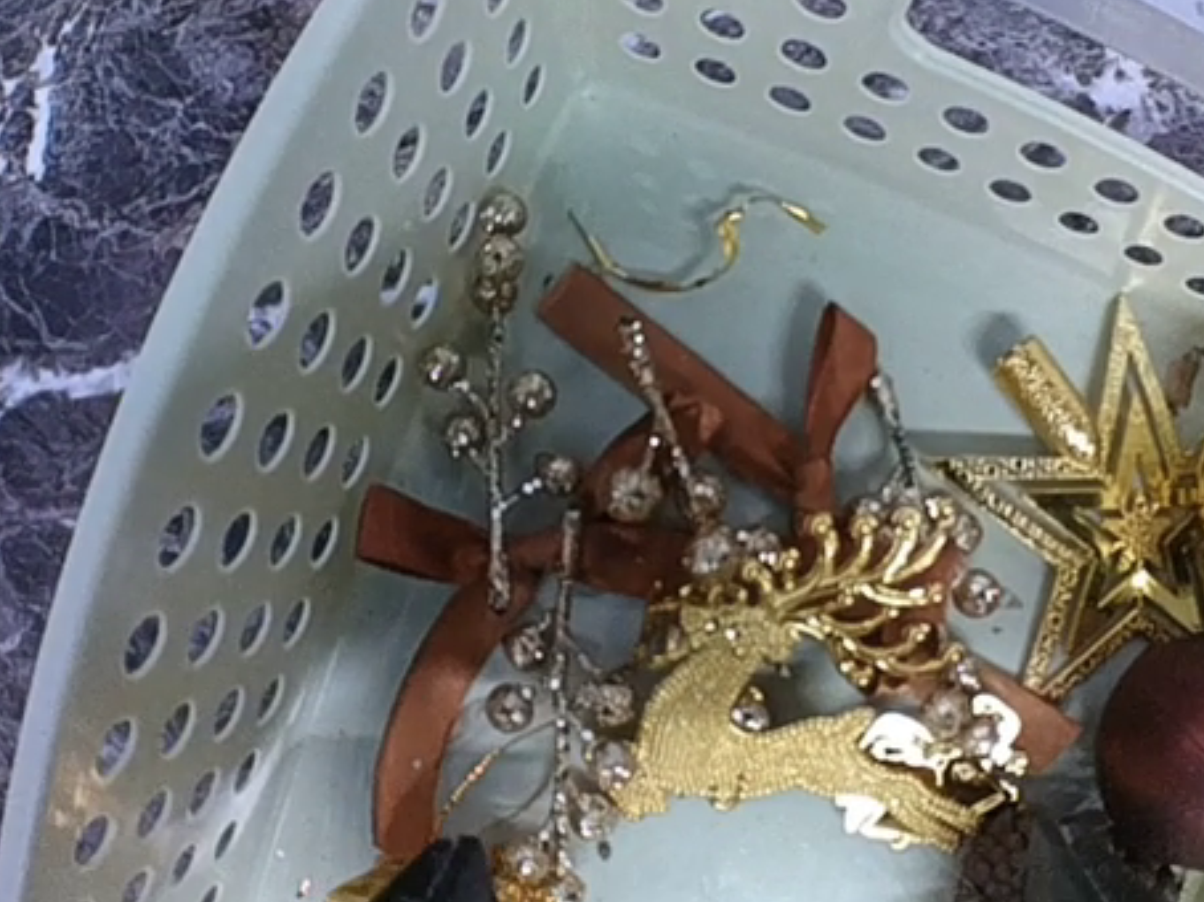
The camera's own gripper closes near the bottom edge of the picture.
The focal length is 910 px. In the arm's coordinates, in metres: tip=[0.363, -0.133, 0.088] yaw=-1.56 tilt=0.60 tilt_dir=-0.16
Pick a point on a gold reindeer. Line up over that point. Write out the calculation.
Gold reindeer: pixel (746, 622)
Spot straight below the gripper: (717, 764)
Error right in the image ≈ 0.005 m
Error up in the image ≈ 0.026 m
Image right, in the arm's axes = (cos(yaw), sin(yaw)) = (cos(-1.56), sin(-1.56)) = (0.011, -1.000)
Image up, in the arm's axes = (-sin(yaw), cos(yaw)) = (1.000, 0.011)
Move = error right * image right + error up * image up = 0.005 * (0.011, -1.000) + 0.026 * (1.000, 0.011) = (0.026, -0.005) m
Goal = tip + move = (0.363, -0.133) + (0.026, -0.005) = (0.389, -0.138) m
Distance to move = sqrt(0.026^2 + (-0.005)^2) = 0.026 m
Lined up before moving (within 0.02 m)? 0.026 >= 0.02, so no
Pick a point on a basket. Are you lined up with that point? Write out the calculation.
Basket: pixel (568, 19)
Spot straight below the gripper: (717, 764)
Error right in the image ≈ -0.027 m
Error up in the image ≈ 0.135 m
Image right, in the arm's axes = (cos(yaw), sin(yaw)) = (cos(-1.56), sin(-1.56)) = (0.011, -1.000)
Image up, in the arm's axes = (-sin(yaw), cos(yaw)) = (1.000, 0.011)
Move = error right * image right + error up * image up = -0.027 * (0.011, -1.000) + 0.135 * (1.000, 0.011) = (0.135, 0.028) m
Goal = tip + move = (0.363, -0.133) + (0.135, 0.028) = (0.498, -0.105) m
Distance to move = sqrt(0.135^2 + 0.028^2) = 0.138 m
Lined up (within 0.02 m)? 0.138 >= 0.02, so no
